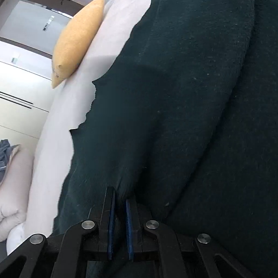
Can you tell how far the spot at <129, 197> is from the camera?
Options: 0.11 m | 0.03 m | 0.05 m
0.11 m
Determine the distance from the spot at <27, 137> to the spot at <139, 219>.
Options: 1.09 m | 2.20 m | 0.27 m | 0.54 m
2.20 m
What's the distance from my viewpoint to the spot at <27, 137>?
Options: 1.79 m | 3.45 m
1.79 m
